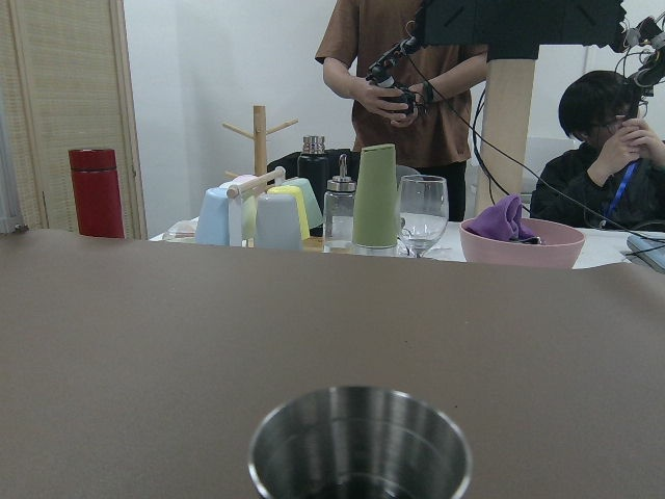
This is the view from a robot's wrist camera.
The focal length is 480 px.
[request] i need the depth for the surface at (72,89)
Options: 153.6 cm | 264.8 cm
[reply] 153.6 cm
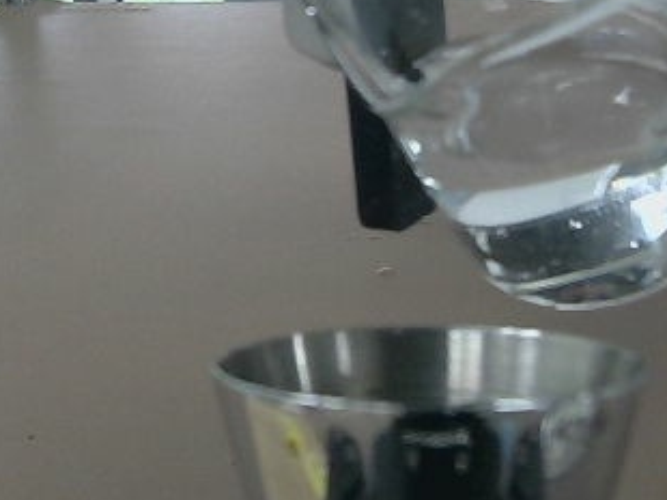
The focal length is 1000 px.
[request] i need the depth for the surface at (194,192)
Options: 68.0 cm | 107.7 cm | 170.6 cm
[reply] 68.0 cm
